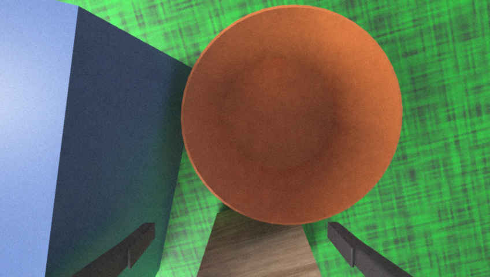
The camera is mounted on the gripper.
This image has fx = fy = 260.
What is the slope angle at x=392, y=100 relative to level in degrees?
About 84°
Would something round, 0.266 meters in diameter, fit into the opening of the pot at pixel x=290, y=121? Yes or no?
No
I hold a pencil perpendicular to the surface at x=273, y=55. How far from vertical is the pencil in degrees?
About 72°
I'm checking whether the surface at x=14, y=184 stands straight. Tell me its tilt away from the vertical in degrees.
About 90°
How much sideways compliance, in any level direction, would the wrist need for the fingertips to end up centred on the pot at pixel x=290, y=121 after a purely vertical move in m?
About 0.068 meters
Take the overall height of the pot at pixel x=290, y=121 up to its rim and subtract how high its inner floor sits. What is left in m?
About 0.074 meters
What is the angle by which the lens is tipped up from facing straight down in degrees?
About 8°
